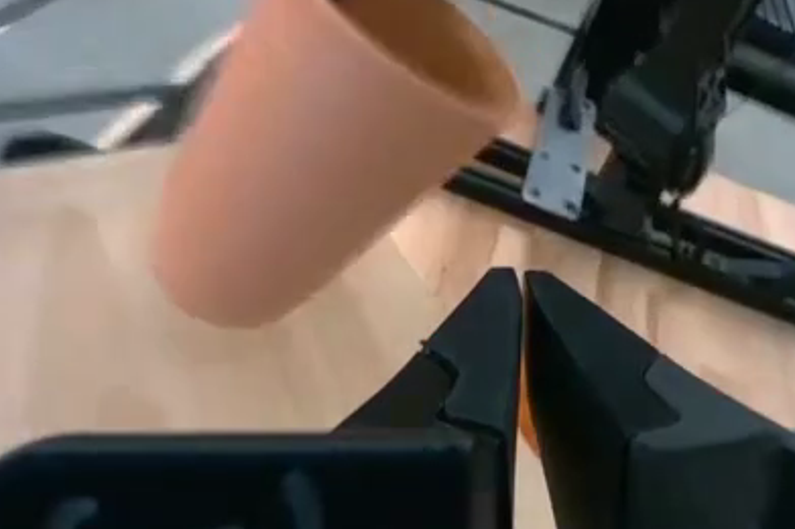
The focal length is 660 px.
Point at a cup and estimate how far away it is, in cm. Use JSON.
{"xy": [322, 114], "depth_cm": 17.1}
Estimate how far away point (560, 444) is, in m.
0.079
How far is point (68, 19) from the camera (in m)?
1.861
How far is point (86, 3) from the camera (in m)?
1.935
